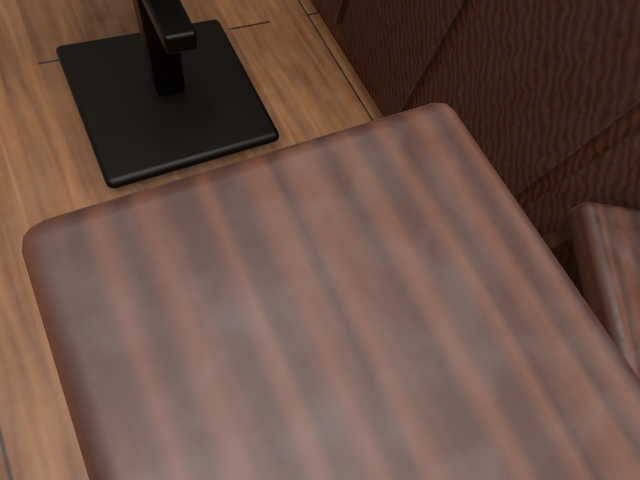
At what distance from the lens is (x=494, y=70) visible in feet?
2.644

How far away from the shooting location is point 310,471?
0.761 feet

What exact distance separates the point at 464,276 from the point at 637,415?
150 millimetres

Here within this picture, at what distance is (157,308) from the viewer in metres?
0.249

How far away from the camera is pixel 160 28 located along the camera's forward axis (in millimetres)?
719

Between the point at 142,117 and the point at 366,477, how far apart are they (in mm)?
1004

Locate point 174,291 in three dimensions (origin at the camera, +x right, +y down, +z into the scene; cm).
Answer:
(-9.0, 3.2, 25.5)

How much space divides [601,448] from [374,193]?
229mm

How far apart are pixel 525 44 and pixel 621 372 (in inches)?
25.11

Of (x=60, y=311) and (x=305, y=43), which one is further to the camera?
(x=305, y=43)

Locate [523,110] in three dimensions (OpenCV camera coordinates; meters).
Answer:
(0.386, -0.246, 0.781)

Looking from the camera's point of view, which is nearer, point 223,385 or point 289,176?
point 223,385

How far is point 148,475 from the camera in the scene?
216 millimetres

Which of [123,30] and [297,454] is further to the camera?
[123,30]

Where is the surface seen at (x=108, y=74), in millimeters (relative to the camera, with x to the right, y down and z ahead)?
(-535, -418, 1040)

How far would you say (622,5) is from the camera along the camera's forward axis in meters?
0.584

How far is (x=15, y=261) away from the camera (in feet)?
2.818

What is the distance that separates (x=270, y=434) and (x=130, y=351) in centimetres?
9.3

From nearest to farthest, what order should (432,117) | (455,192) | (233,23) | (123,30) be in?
(455,192) → (432,117) → (123,30) → (233,23)

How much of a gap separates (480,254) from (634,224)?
498 mm

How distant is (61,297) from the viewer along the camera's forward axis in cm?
24.1

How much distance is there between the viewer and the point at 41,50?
1068 millimetres

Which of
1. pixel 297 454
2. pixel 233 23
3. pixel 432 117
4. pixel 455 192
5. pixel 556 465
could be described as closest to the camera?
pixel 297 454
